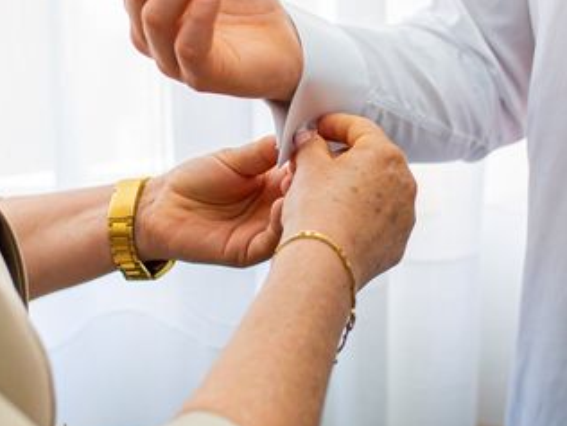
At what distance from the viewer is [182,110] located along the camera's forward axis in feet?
4.17

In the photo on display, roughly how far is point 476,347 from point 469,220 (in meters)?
0.23

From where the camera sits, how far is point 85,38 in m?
1.24

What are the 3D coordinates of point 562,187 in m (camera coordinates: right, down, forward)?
(0.27, -0.02, 0.85)

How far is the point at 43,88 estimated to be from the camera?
4.06 ft

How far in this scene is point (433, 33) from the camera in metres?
1.00

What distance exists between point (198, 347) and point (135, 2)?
2.38 ft

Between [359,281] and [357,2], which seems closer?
[359,281]

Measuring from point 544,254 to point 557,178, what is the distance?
0.26 ft

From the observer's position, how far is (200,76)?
0.81 meters

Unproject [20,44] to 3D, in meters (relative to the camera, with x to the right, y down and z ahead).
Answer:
(-0.37, -0.24, 1.21)

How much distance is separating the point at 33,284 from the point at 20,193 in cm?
40

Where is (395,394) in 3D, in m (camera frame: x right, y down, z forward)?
(0.19, 0.30, 1.51)

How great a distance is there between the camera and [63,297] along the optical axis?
1321mm

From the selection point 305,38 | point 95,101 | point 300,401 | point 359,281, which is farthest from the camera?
point 95,101

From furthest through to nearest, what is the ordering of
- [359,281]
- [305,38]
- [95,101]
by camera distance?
[95,101]
[305,38]
[359,281]

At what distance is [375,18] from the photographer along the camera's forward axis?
1285mm

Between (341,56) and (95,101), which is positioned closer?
(341,56)

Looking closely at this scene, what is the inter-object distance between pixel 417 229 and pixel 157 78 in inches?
18.3

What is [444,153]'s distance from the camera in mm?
1003

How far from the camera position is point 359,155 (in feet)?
2.63

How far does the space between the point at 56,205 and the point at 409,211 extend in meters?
0.39
